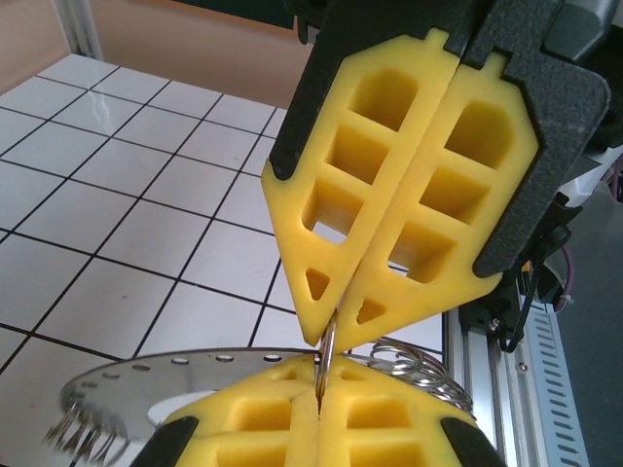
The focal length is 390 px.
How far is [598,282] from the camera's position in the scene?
515 millimetres

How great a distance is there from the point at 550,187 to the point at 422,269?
2.9 centimetres

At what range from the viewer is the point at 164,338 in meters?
0.378

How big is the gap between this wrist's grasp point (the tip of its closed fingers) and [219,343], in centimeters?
31.3

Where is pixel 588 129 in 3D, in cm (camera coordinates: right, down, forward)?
(5.0, -1.9, 6.8)

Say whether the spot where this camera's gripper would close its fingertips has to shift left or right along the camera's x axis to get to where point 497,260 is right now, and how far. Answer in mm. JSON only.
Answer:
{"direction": "right", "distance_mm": 34}

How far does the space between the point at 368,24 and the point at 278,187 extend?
0.115 ft

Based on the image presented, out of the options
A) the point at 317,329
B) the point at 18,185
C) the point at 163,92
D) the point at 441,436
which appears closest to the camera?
the point at 441,436

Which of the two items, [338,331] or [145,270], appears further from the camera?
[145,270]

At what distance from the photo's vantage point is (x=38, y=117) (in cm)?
57.3

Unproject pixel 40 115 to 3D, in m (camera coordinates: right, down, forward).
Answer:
(-0.407, -0.182, 0.575)

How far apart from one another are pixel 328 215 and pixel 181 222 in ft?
1.385

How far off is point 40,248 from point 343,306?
1.514 feet

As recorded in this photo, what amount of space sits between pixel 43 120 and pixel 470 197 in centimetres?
67.5

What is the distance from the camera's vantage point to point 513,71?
6.8cm

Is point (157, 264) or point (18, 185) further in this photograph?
point (18, 185)

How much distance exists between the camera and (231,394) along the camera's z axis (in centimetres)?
7.2

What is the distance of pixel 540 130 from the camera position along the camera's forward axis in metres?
0.069

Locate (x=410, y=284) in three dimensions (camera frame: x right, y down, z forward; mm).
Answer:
(20, 10, 76)

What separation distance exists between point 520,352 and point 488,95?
1.440 ft

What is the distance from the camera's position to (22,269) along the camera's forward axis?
0.404 metres

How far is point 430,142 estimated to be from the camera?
0.073m

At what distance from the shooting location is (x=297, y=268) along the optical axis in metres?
0.079

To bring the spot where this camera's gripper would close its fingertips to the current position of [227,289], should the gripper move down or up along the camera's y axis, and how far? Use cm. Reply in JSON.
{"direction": "down", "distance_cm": 2.5}

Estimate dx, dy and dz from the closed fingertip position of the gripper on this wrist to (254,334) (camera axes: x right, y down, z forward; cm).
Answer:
(-5.8, 6.7, 30.2)

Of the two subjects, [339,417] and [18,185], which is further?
[18,185]

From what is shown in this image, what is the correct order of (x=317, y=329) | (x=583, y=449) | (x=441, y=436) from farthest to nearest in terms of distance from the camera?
(x=583, y=449)
(x=317, y=329)
(x=441, y=436)
